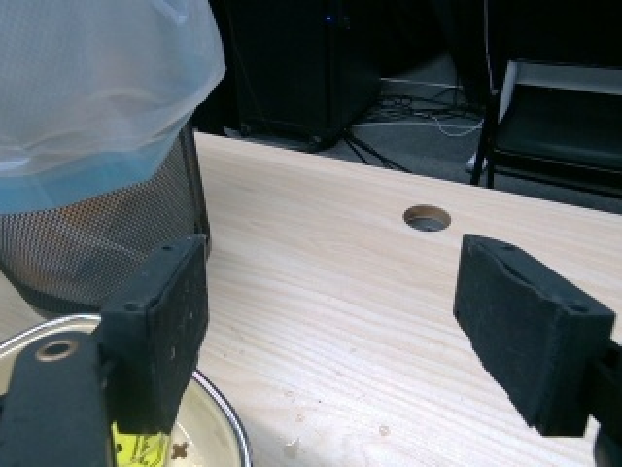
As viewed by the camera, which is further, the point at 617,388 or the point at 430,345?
the point at 430,345

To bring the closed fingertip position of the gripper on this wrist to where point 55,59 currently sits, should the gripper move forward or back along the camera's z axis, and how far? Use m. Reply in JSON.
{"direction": "forward", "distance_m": 0.102}

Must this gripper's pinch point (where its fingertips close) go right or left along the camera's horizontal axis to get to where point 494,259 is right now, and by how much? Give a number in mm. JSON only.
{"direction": "right", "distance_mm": 32}

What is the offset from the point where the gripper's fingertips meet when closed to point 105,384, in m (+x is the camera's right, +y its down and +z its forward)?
(-0.035, 0.016, -0.051)

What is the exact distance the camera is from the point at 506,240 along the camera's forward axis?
1.394 feet

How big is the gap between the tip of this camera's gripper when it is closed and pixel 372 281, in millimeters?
283

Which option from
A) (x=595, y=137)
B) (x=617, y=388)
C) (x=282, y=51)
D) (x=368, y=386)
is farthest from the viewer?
(x=282, y=51)

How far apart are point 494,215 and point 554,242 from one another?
65 millimetres

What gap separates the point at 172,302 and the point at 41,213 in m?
0.27

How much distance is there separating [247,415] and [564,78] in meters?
1.46

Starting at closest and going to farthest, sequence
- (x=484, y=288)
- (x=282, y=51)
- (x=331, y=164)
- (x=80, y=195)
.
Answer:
(x=484, y=288)
(x=80, y=195)
(x=331, y=164)
(x=282, y=51)

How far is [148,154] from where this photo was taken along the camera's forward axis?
0.27 meters

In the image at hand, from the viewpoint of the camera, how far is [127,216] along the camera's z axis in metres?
0.32

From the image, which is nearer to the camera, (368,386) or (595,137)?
(368,386)

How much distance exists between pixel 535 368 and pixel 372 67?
2272 millimetres

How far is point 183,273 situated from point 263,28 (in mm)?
1868

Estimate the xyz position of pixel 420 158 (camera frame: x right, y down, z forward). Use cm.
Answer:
(49.3, -33.7, 192.1)

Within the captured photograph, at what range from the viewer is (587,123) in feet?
3.63

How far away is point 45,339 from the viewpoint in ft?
0.22

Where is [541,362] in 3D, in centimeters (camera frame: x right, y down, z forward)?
(3.8, 2.1, 7.1)

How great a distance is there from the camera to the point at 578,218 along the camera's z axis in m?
0.45

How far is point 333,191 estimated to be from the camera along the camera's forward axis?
514 millimetres

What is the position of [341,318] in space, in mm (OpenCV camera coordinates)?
(25, 71, 355)

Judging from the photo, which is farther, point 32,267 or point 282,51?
point 282,51

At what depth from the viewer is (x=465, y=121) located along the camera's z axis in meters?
2.20

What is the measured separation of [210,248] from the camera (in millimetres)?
437

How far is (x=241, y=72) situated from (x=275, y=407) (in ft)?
6.07
